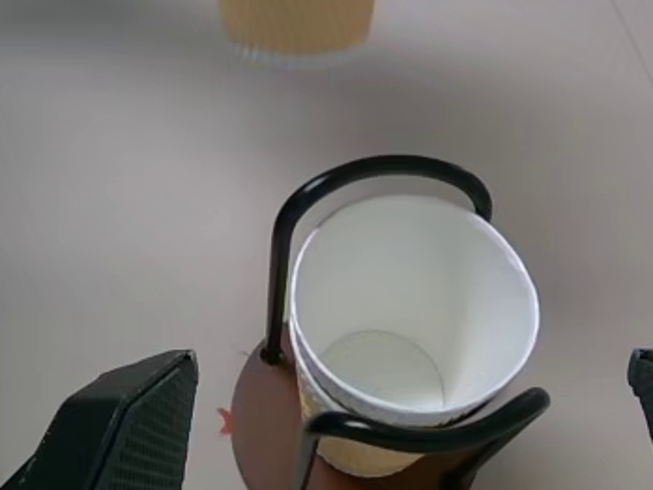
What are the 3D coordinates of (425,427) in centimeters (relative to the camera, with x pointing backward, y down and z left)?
(-20.0, 5.0, -2.7)

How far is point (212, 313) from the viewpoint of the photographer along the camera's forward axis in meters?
0.322

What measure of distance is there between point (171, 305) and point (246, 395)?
0.178ft

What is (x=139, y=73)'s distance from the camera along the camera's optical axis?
1.269 feet

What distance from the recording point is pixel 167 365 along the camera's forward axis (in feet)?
0.313

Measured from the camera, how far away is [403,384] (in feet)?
0.914

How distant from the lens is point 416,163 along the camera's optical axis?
0.227m

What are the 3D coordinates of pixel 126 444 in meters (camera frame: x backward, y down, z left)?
(-0.074, 0.020, 0.020)

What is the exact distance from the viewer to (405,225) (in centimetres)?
23.6

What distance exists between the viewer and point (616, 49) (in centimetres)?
43.1

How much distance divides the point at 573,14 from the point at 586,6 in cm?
1.3

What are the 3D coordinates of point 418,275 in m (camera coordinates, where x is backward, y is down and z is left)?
(-0.254, 0.011, -0.032)

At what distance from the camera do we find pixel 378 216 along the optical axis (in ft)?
0.759

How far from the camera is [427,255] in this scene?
0.244 m
